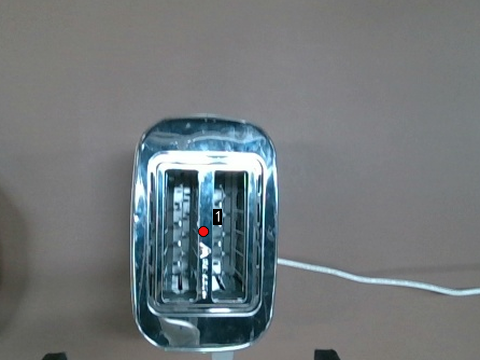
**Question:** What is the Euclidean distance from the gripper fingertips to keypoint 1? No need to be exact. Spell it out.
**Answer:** Twenty-seven centimetres

